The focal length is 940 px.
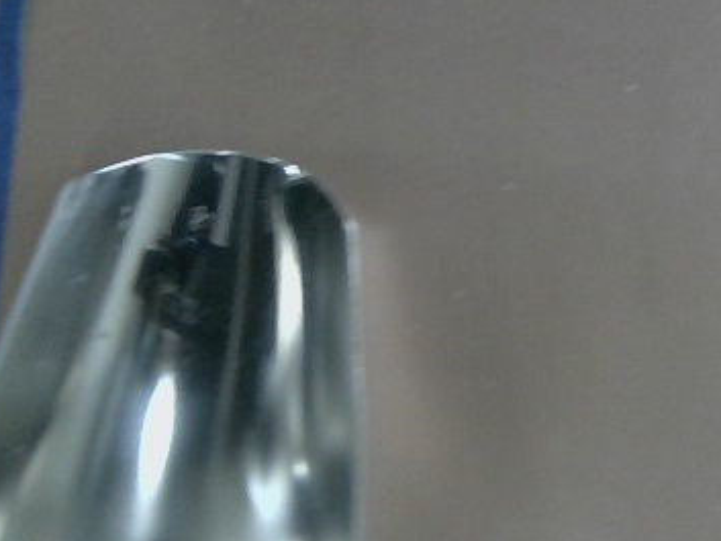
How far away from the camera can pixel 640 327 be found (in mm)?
251

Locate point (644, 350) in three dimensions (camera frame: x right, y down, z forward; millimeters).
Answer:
(77, 22, 251)

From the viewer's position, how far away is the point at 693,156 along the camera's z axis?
0.245 metres

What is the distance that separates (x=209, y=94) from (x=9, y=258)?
0.225 ft

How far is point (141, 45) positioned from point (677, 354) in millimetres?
165

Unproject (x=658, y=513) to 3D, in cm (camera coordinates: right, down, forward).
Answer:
(8.1, 6.6, 25.6)

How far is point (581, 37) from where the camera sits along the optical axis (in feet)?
0.800

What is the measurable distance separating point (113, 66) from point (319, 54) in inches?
2.14

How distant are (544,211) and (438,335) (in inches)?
1.74

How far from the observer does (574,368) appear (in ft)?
0.832

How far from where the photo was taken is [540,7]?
24.4 centimetres

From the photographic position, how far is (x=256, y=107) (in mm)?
253

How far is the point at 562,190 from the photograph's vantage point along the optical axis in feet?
0.816

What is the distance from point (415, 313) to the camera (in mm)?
255

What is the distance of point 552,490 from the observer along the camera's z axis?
0.257m

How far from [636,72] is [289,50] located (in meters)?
0.093

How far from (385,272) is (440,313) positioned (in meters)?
0.018

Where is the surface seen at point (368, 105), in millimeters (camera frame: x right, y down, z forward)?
(2, -44, 250)
